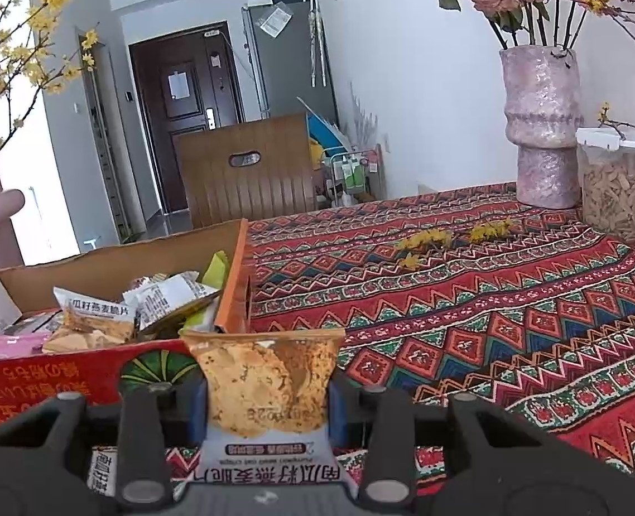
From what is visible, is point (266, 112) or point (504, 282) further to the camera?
point (266, 112)

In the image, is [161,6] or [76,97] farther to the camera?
[161,6]

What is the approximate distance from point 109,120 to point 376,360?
13.029 feet

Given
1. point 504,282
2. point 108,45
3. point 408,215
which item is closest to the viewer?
point 504,282

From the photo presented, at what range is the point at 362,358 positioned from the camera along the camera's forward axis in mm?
283

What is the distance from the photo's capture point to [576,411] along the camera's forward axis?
194mm

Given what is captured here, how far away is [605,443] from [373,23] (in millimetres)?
1848

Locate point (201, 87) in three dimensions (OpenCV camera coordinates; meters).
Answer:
(-1.266, -1.944, 4.300)

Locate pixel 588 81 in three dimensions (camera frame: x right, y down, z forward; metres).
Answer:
(0.426, -0.270, 0.496)

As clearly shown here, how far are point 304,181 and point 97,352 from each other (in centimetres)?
104.2

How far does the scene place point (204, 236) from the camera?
41.0 cm

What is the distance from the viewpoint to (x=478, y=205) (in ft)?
1.990

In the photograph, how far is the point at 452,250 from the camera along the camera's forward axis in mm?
448

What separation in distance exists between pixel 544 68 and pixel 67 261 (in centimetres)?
65.8

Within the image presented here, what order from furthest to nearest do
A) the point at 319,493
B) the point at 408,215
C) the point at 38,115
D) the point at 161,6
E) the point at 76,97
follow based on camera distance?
the point at 161,6
the point at 76,97
the point at 38,115
the point at 408,215
the point at 319,493

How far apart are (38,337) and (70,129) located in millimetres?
3059

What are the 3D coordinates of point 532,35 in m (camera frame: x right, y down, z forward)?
(0.307, -0.307, 0.460)

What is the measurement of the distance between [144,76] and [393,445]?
488.9 centimetres

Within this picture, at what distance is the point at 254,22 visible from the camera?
2677 mm

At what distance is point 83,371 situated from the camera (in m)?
0.199

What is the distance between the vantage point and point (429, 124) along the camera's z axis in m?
1.340

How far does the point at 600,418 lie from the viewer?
183mm

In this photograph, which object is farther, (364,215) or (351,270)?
(364,215)
